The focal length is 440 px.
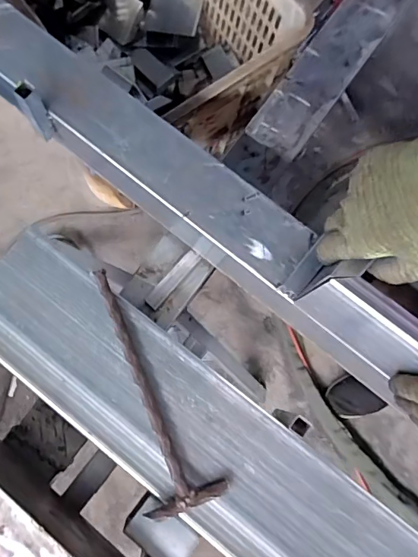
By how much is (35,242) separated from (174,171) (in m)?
0.18

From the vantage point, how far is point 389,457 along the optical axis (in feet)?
3.84

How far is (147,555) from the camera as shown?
17.55 inches

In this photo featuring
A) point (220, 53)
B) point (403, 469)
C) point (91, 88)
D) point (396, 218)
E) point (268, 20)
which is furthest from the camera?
point (403, 469)

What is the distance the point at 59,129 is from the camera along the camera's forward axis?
0.53 m

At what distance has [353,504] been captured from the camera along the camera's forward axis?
1.562ft

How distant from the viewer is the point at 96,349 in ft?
1.60

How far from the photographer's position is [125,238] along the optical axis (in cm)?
124.4

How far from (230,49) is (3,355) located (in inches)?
28.02

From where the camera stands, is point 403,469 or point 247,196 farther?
point 403,469

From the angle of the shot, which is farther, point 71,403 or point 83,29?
point 83,29

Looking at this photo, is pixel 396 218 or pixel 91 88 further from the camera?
pixel 91 88

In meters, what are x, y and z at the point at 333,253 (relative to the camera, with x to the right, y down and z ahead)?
(0.101, -0.019, 0.393)

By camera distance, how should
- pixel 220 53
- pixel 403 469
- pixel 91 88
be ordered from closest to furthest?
pixel 91 88
pixel 220 53
pixel 403 469

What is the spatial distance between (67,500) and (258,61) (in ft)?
2.12

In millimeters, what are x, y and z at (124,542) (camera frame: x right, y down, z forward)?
(-220, 675, 1049)

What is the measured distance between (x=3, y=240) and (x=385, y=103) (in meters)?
1.20

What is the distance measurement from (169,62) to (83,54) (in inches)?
6.78

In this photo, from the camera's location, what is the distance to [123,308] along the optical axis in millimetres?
496

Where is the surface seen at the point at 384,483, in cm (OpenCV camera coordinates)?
(42.2, 51.6, 112.9)

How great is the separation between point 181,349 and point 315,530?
0.779 feet

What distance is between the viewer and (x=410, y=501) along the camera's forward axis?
3.742 ft

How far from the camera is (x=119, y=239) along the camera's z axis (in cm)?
124.0
